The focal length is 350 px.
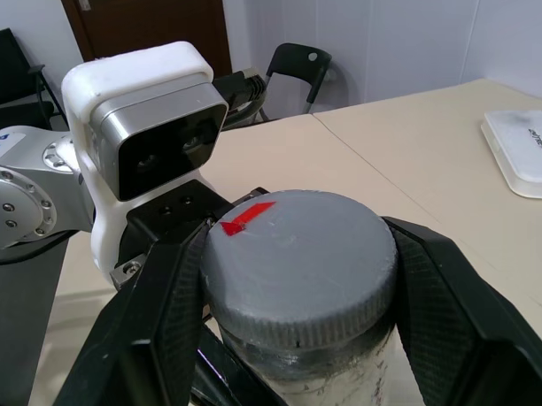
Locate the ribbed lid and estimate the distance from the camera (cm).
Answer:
[298, 260], 8.1 cm

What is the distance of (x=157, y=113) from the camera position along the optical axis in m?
0.10

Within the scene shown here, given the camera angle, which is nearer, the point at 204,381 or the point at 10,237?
the point at 204,381

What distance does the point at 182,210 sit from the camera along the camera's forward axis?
0.14 m

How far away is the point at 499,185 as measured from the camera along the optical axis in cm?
41.7

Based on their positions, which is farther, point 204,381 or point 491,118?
point 491,118

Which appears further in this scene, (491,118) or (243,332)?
(491,118)

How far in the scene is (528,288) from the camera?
0.29 m

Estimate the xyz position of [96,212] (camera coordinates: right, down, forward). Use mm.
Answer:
(-83, 4, 164)

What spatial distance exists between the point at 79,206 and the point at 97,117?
11.4 cm

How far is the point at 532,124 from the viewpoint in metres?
0.48

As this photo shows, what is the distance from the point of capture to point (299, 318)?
70 mm

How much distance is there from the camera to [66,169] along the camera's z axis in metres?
0.18

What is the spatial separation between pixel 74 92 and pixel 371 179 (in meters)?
0.39

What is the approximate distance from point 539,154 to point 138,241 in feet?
1.54

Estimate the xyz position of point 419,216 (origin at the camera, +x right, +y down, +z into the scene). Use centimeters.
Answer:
(16.1, 1.4, 38.3)

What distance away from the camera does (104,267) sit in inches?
6.40

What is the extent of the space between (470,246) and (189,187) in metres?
0.30
